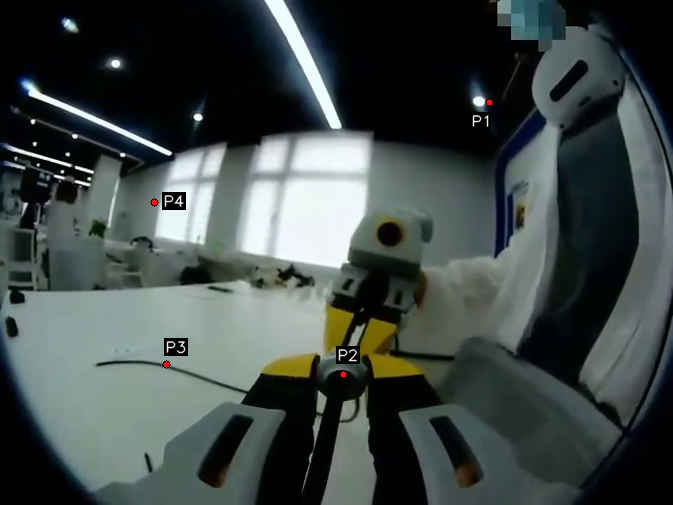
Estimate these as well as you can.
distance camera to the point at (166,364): 0.35 m.
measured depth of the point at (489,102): 1.61 m.
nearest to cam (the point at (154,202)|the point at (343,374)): The point at (343,374).
